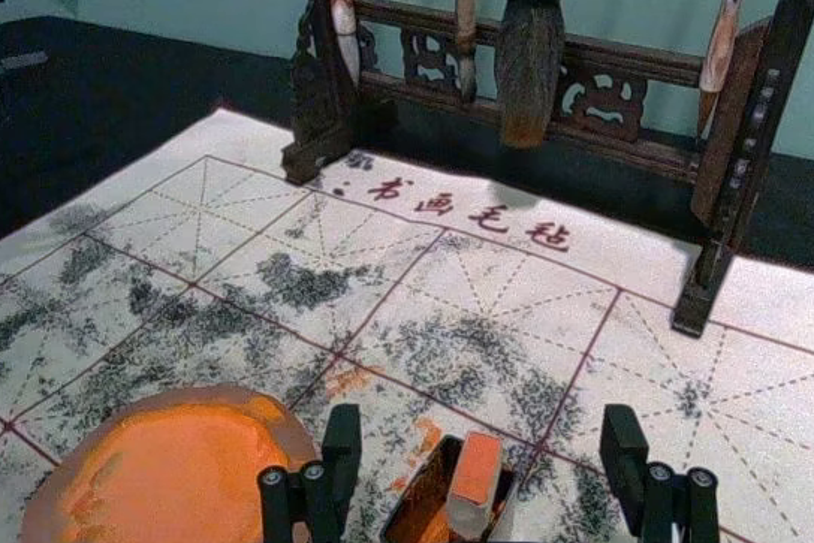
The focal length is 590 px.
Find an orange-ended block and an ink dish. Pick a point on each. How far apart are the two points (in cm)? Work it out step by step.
Orange-ended block: pixel (475, 470), depth ≈ 14.2 cm
Ink dish: pixel (166, 492), depth ≈ 20.6 cm
Gap in the image plane ≈ 11.2 cm
Depth gap = 20.6 - 14.2 = 6.4 cm
Distance = √(gap in the image plane² + depth gap²) = √(11.2² + 6.4²) = 12.9 cm
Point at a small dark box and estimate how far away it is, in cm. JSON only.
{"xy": [412, 518], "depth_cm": 18.0}
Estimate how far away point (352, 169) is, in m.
0.388
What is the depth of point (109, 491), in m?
0.208
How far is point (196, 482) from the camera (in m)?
0.208
